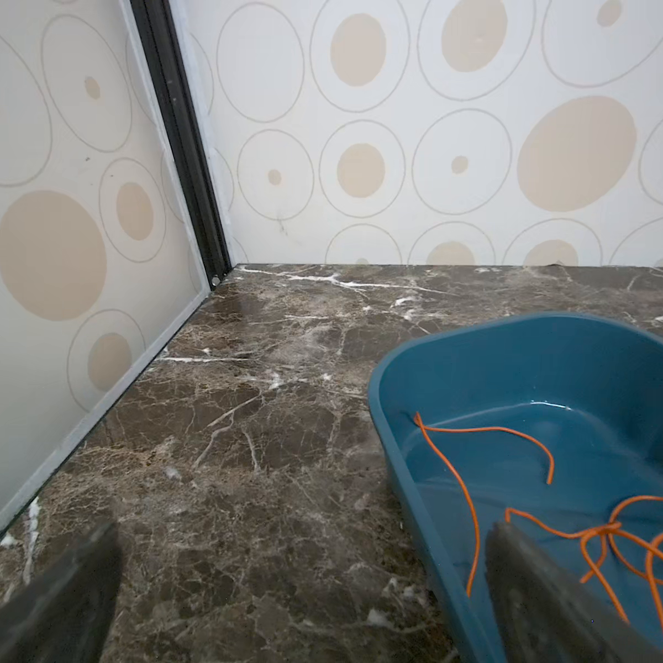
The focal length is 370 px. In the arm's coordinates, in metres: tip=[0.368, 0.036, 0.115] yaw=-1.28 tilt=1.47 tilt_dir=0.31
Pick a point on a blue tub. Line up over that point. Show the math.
Blue tub: pixel (580, 380)
Spot straight below the gripper: below the image
Error right in the image ≈ 0.167 m
Error up in the image ≈ 0.126 m
Image right, in the arm's axes = (cos(yaw), sin(yaw)) = (cos(-1.28), sin(-1.28)) = (0.287, -0.958)
Image up, in the arm's axes = (-sin(yaw), cos(yaw)) = (0.958, 0.287)
Move = error right * image right + error up * image up = 0.167 * (0.287, -0.958) + 0.126 * (0.958, 0.287) = (0.169, -0.124) m
Target = tip + move = (0.368, 0.036) + (0.169, -0.124) = (0.537, -0.088) m
Distance to move = sqrt(0.169^2 + (-0.124)^2) = 0.210 m
Lined up before moving (within 0.02 m)? 0.210 >= 0.02, so no
